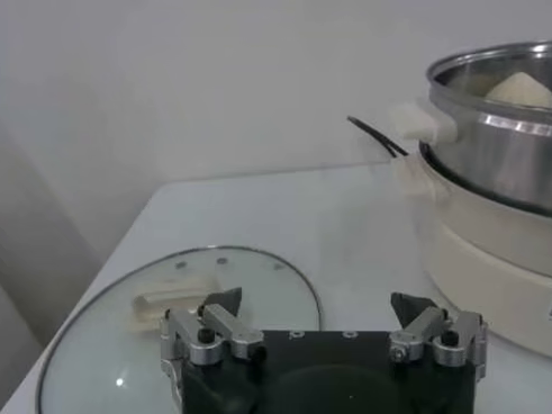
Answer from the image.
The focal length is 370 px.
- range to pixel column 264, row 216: 23in.
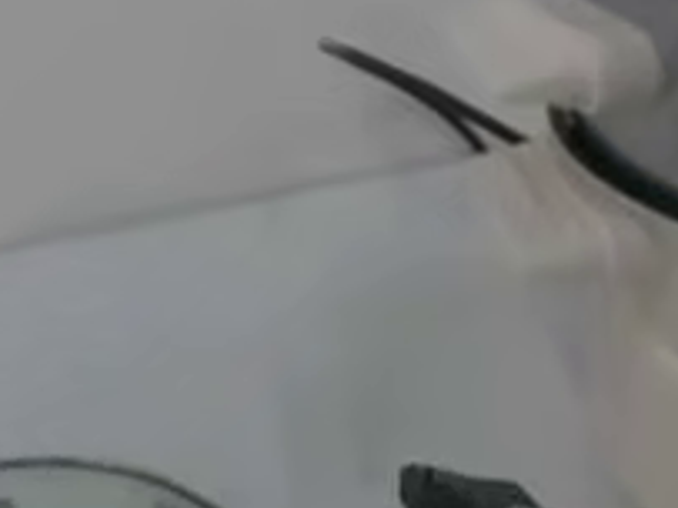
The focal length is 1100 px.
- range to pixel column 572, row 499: 18in.
